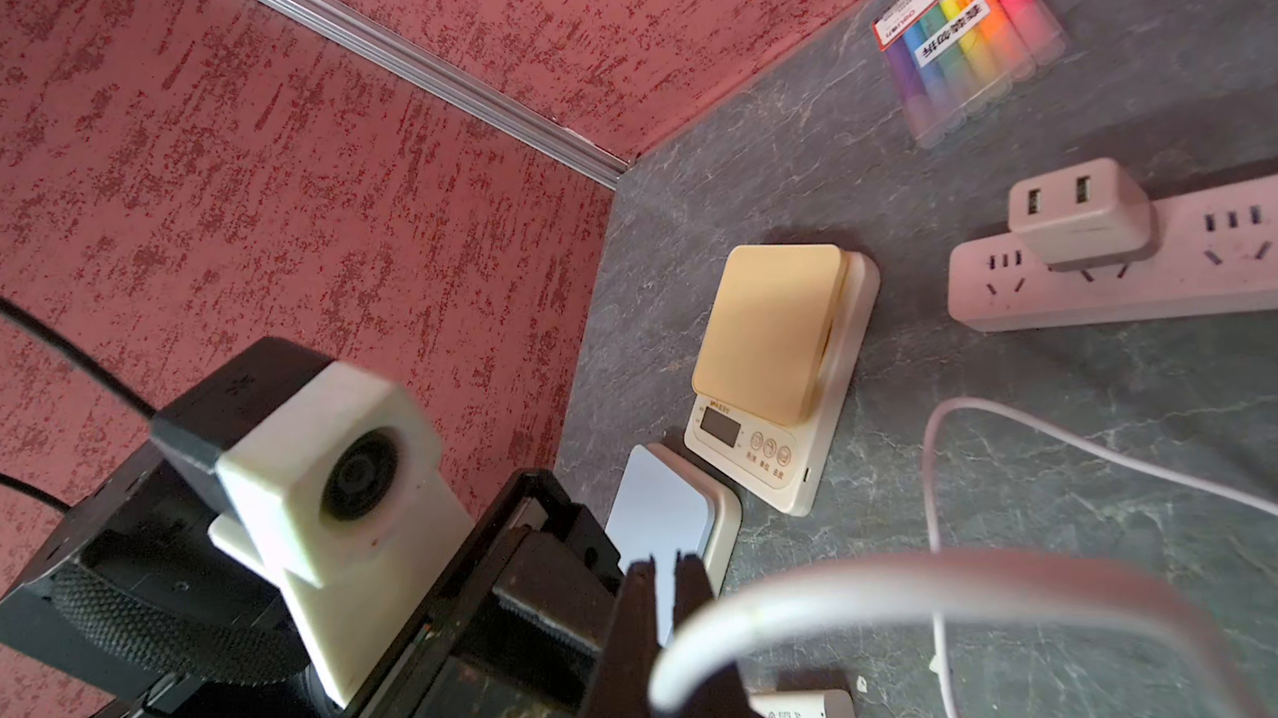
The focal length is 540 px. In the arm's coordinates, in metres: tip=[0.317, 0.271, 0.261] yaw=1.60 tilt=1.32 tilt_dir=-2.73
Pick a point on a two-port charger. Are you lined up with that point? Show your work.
Two-port charger: pixel (1072, 216)
Spot straight below the gripper: (1196, 669)
Error right in the image ≈ 0.052 m (as if seen from straight overhead; perspective puts the point's pixel left of the landing spot)
Error up in the image ≈ 0.141 m
Image right, in the arm's axes = (cos(yaw), sin(yaw)) = (cos(1.60), sin(1.60)) = (-0.029, 1.000)
Image up, in the arm's axes = (-sin(yaw), cos(yaw)) = (-1.000, -0.029)
Move = error right × image right + error up × image up = 0.052 × (-0.029, 1.000) + 0.141 × (-1.000, -0.029) = (-0.143, 0.048) m
Goal = tip + move = (0.317, 0.271) + (-0.143, 0.048) = (0.174, 0.319) m
Length of the move = √((-0.143)² + 0.048²) = 0.151 m
Lined up (within 0.02 m)? 0.151 ≥ 0.02, so no
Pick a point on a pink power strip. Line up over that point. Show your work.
Pink power strip: pixel (1223, 257)
Spot straight below the gripper: (1196, 669)
Error right in the image ≈ 0.080 m
Error up in the image ≈ 0.124 m
Image right, in the arm's axes = (cos(yaw), sin(yaw)) = (cos(1.60), sin(1.60)) = (-0.029, 1.000)
Image up, in the arm's axes = (-sin(yaw), cos(yaw)) = (-1.000, -0.029)
Move = error right × image right + error up × image up = 0.080 × (-0.029, 1.000) + 0.124 × (-1.000, -0.029) = (-0.126, 0.076) m
Goal = tip + move = (0.317, 0.271) + (-0.126, 0.076) = (0.191, 0.347) m
Length of the move = √((-0.126)² + 0.076²) = 0.147 m
Lined up already (within 0.02 m)? 0.147 ≥ 0.02, so no
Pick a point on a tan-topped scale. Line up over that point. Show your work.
Tan-topped scale: pixel (775, 333)
Spot straight below the gripper: (1196, 669)
Error right in the image ≈ -0.140 m
Error up in the image ≈ 0.200 m
Image right, in the arm's axes = (cos(yaw), sin(yaw)) = (cos(1.60), sin(1.60)) = (-0.029, 1.000)
Image up, in the arm's axes = (-sin(yaw), cos(yaw)) = (-1.000, -0.029)
Move = error right × image right + error up × image up = -0.140 × (-0.029, 1.000) + 0.200 × (-1.000, -0.029) = (-0.196, -0.146) m
Goal = tip + move = (0.317, 0.271) + (-0.196, -0.146) = (0.121, 0.125) m
Length of the move = √((-0.196)² + (-0.146)²) = 0.244 m
Lined up already (within 0.02 m)? 0.244 ≥ 0.02, so no
